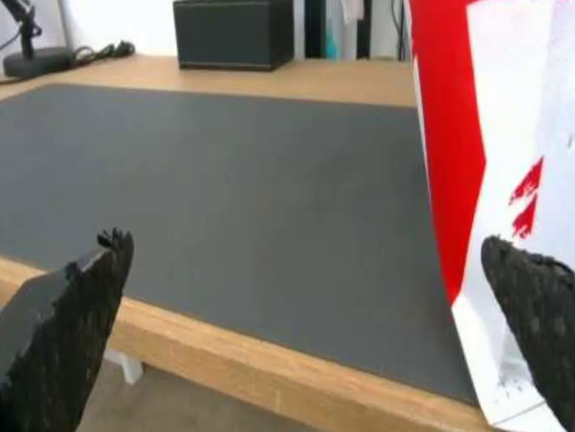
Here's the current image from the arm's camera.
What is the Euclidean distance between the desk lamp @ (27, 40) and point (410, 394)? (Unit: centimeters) 97.7 cm or so.
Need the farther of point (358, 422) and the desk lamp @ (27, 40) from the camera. The desk lamp @ (27, 40).
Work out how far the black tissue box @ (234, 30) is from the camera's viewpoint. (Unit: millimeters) 774 mm, roughly.
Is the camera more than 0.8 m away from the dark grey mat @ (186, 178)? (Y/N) N
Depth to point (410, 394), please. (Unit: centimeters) I'd estimate 23.5 cm.
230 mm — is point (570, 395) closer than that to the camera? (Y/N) Y
